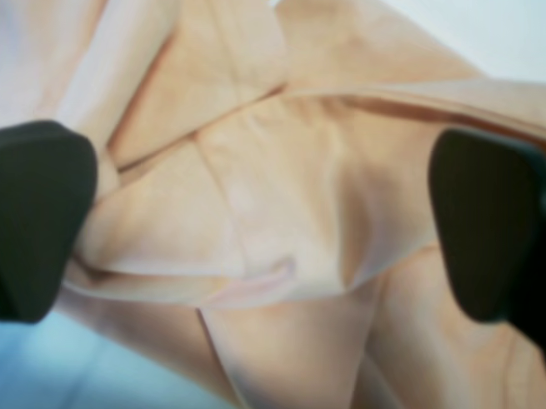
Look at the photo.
Is the T-shirt at x=247, y=200 further away from the camera than the point at x=333, y=49? Write 1 for yes and 0 for no.
0
Taking 36 centimeters as the threshold, is the point at x=543, y=63 beyond it from the camera? Write 1 for yes and 0 for no.
0
What's the depth of the point at x=211, y=163 in this frame (centimeters)? No need to be exact.
13
